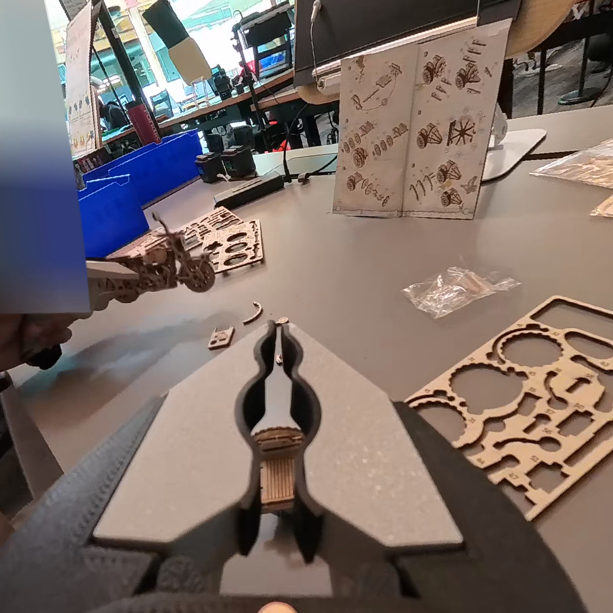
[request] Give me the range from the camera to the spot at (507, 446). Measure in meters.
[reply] The depth is 0.20 meters.
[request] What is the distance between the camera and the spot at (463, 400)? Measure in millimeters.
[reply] Approximately 230 millimeters.
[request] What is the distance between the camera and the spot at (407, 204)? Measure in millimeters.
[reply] Somewhere near 478 millimeters.
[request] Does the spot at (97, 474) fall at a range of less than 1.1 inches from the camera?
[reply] No
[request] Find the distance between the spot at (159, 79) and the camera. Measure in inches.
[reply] That's 200 inches.
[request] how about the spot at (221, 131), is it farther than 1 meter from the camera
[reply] Yes
